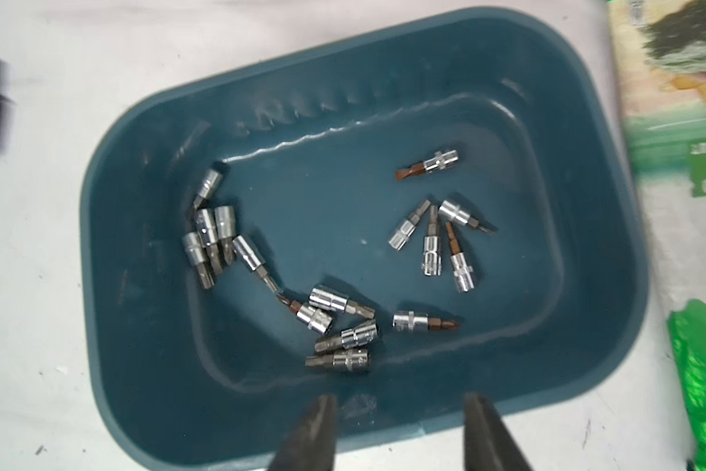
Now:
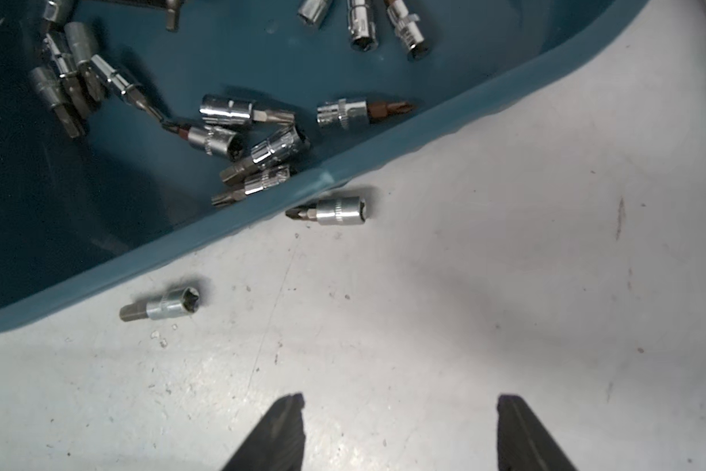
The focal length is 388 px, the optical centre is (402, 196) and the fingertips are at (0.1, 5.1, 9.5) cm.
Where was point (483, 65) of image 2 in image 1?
[511, 307]
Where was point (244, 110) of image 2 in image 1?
[340, 303]
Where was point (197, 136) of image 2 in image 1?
[304, 315]
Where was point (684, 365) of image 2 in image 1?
out of view
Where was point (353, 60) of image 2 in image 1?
[420, 280]
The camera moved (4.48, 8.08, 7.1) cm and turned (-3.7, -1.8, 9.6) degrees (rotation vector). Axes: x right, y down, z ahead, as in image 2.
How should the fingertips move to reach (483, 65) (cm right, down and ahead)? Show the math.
In image 1: (511, 307)
Lens distortion: small, but non-square pixels can throw off triangulation
Depth by eye ~ 15.5 cm
Right of the camera ~ 3.3 cm
Down from the camera ~ -4.9 cm
From the fingertips = (right, down, depth) - fingertips = (3.3, -4.9, 15.5) - (0.1, 5.1, 9.5) = (3.2, -10.0, 6.0) cm
Between the fingers? no
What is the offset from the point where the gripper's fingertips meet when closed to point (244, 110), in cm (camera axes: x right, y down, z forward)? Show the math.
In image 1: (340, 303)
Lens distortion: small, but non-square pixels can throw off triangulation
Depth by eye ~ 16.0 cm
Right of the camera ~ -6.5 cm
Down from the camera ~ -3.3 cm
From the fingertips = (right, down, depth) - fingertips = (-6.5, -3.3, 16.0) - (0.1, 5.1, 9.5) = (-6.6, -8.4, 6.5) cm
Between the fingers? no
